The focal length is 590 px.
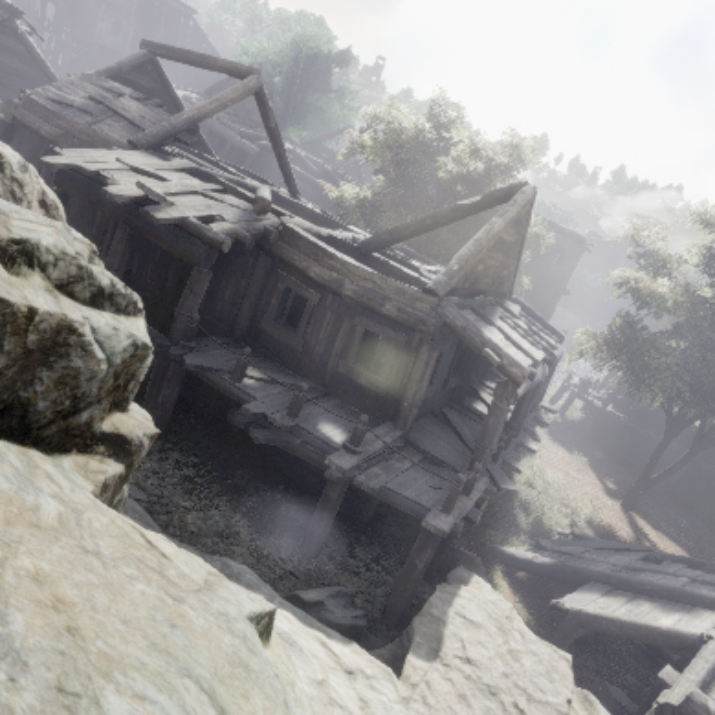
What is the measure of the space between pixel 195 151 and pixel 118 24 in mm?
35573

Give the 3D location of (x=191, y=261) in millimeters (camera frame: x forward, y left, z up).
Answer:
(13047, 3611, 2006)

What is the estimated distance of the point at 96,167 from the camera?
44.7ft

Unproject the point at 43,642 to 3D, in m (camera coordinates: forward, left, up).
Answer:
(1.87, 1.08, -0.98)

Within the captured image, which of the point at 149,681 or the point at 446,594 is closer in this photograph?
the point at 149,681

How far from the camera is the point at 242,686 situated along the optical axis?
8.07 ft

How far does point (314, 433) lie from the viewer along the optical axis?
39.1ft

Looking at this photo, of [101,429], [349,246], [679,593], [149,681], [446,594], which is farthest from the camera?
[349,246]

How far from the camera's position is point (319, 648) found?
25.6 feet

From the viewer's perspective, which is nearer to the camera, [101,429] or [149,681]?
[149,681]

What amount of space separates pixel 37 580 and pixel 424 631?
26.2 feet

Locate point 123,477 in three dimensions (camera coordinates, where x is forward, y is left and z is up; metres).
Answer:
(5.66, 2.32, -1.20)

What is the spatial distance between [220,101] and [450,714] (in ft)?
56.2

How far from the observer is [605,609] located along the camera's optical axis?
40.1ft

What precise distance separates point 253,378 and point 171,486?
297 cm

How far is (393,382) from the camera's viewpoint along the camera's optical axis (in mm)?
13636

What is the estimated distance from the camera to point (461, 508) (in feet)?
36.8

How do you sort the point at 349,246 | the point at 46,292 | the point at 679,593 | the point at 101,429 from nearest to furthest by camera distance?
the point at 46,292, the point at 101,429, the point at 679,593, the point at 349,246

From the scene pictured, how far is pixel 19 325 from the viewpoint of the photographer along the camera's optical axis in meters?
3.89

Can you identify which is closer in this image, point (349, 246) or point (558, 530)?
point (349, 246)

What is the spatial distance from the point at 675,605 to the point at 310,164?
33.0m

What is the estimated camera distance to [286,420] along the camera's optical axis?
12.0 meters

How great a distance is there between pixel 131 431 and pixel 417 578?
729 cm
